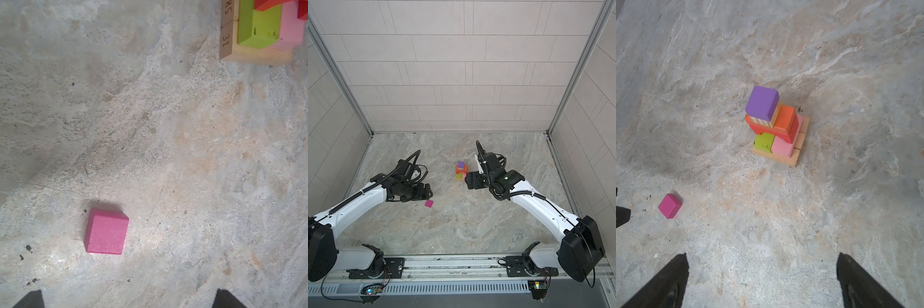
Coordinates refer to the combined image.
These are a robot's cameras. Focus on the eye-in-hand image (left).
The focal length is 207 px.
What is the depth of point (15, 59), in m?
0.138
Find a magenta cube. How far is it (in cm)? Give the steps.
Location: (106, 230)
Edge pixels: (87, 227), (126, 235)
Size in pixels = sqrt((126 - 87)^2 + (235 - 227)^2) = 40 px
Real size ≈ 3.2 cm
Depth = focal length * real size / size in pixels = 207 * 3.2 / 40 = 16.6 cm
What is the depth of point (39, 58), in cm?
14.3
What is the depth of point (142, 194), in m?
0.186
